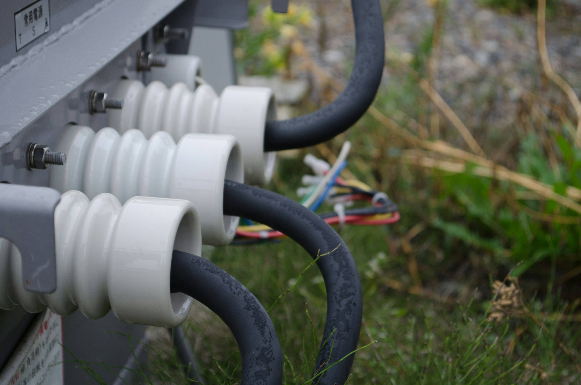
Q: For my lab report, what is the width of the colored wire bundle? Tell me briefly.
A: Close to 6.1 centimeters.
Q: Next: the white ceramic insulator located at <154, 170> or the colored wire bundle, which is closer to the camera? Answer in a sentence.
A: It looks like the white ceramic insulator is nearer.
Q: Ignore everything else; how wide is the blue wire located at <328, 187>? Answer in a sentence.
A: I'd put it at 0.4 centimeters.
